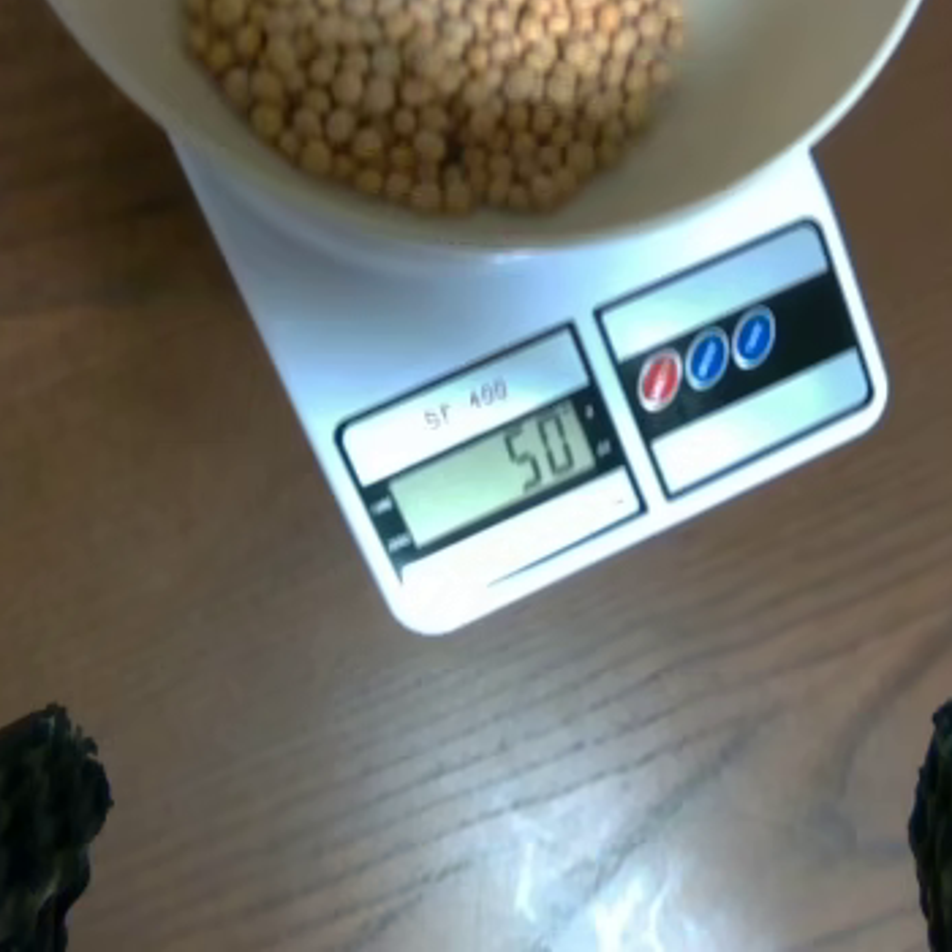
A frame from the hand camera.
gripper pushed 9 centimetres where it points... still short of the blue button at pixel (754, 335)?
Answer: yes
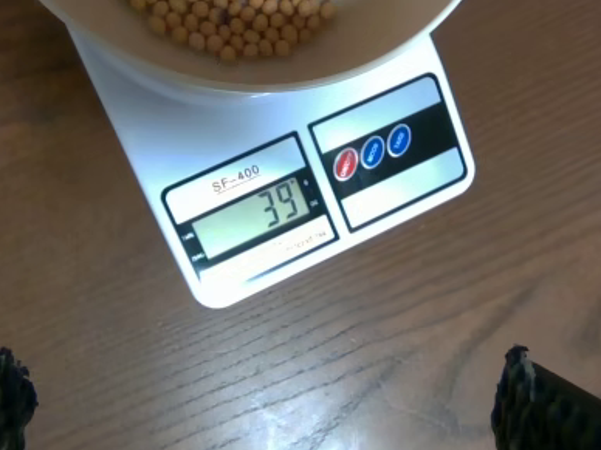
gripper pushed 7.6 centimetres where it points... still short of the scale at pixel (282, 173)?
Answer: yes
